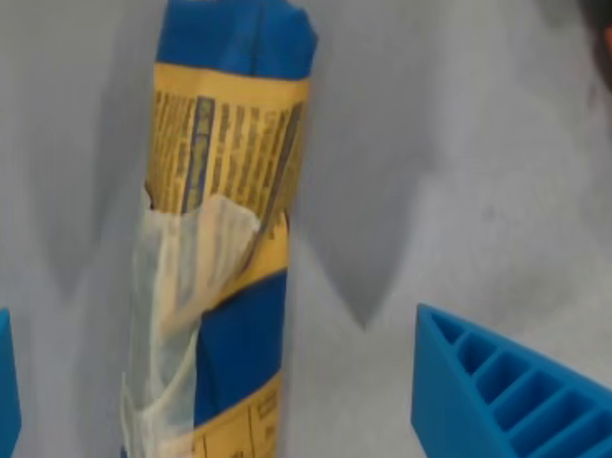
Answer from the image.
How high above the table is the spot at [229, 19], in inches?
Approx. 1.5 inches
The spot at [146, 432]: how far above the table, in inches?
Approx. 1.4 inches
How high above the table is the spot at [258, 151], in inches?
Approx. 1.4 inches
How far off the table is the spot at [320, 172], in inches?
Approx. 0.0 inches
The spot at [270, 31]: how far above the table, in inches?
Approx. 1.6 inches
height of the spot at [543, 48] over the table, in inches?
Approx. 0.0 inches
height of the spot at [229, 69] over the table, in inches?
Approx. 1.5 inches
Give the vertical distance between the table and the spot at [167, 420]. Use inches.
Approx. 1.4 inches
